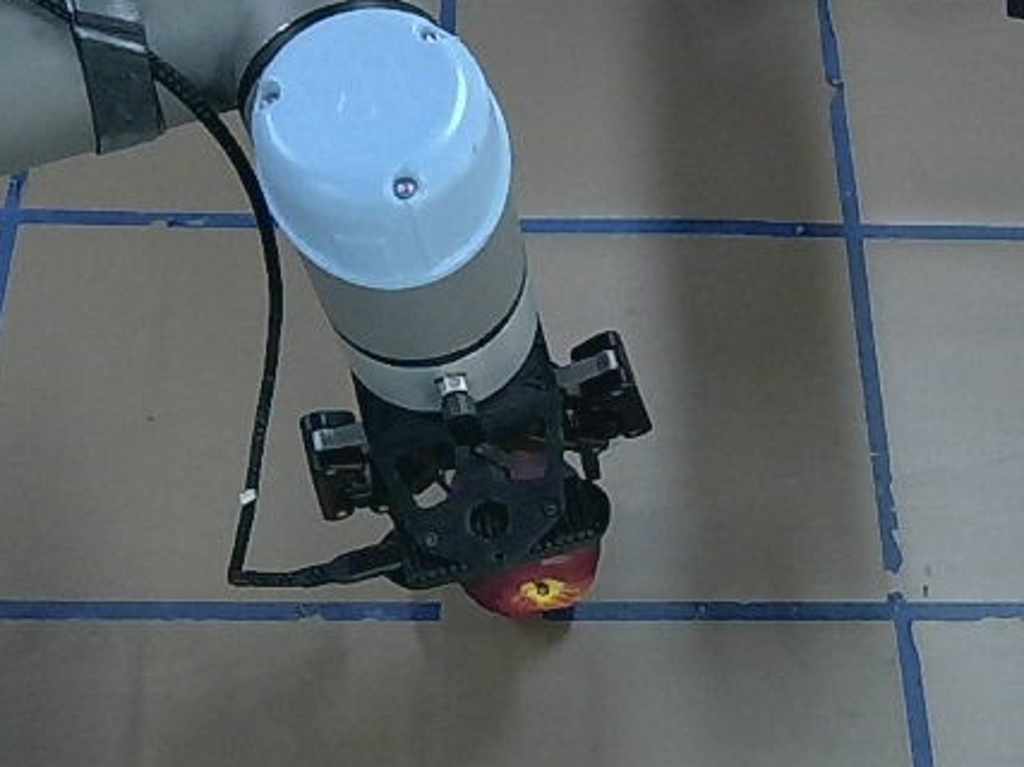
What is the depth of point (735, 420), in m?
0.912
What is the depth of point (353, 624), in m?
0.845
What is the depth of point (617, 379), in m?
0.701
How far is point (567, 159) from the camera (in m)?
0.998
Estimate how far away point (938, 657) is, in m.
0.855
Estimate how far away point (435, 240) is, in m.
0.520
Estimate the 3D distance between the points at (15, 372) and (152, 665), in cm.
19.0
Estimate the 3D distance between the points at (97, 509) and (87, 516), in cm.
0.6
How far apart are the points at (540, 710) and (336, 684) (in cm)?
10.2
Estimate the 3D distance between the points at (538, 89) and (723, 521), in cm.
30.6
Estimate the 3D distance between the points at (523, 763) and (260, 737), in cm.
13.0
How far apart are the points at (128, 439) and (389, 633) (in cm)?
18.3
